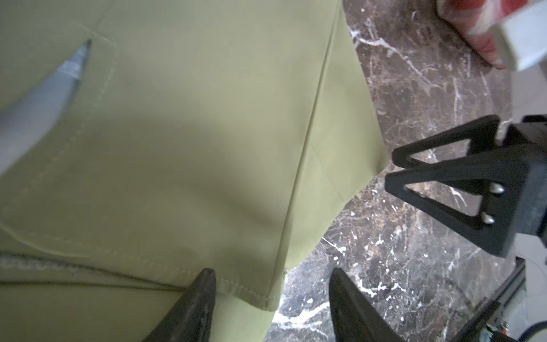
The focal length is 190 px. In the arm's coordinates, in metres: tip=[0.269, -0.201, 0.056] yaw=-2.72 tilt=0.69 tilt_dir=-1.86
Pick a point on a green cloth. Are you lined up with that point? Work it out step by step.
Green cloth: pixel (198, 93)
Spot straight below the gripper: (241, 253)
Gap right in the image ≈ -0.029 m
Gap up in the image ≈ 0.094 m
Image right, in the arm's axes = (cos(yaw), sin(yaw)) = (cos(-2.72), sin(-2.72)) = (-0.912, -0.409)
Image up, in the arm's axes = (-sin(yaw), cos(yaw)) = (0.409, -0.912)
Move = gap right × image right + gap up × image up = -0.029 × (-0.912, -0.409) + 0.094 × (0.409, -0.912) = (0.065, -0.074) m
Goal = tip + move = (0.269, -0.201) + (0.065, -0.074) = (0.334, -0.275) m
Length of the move = √(0.065² + (-0.074)²) = 0.098 m
Lined up (within 0.02 m)? 0.098 ≥ 0.02, so no
